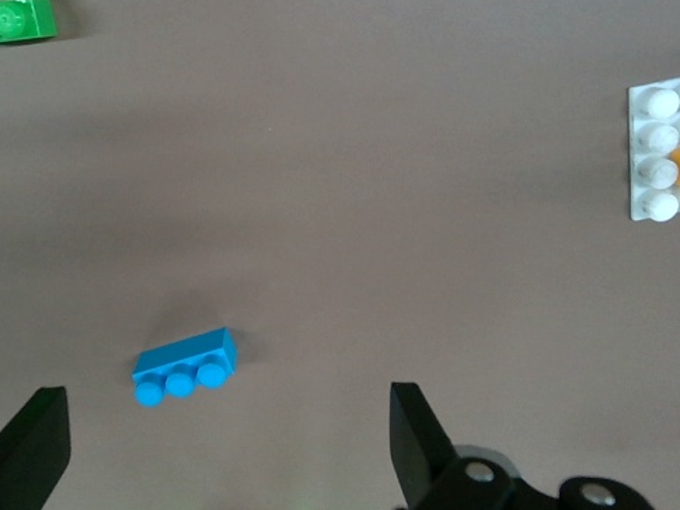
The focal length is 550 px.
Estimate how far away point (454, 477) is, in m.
0.10
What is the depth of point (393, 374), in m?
0.56
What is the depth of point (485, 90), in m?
0.47
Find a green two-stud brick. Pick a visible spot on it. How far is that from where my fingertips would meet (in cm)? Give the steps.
Where the fingertips would meet: at (232, 394), depth ≈ 16.4 cm
Green two-stud brick: at (20, 18), depth ≈ 40.1 cm
Forward = object depth - fingertip depth = 40.1 - 16.4 = 23.7 cm
Right of the fingertips ≈ -17.2 cm
Down from the fingertips ≈ -18.9 cm
Straight-line distance = √(forward² + right² + down²) = √(23.7² + (-17.2)² + (-18.9)²) = 34.9 cm
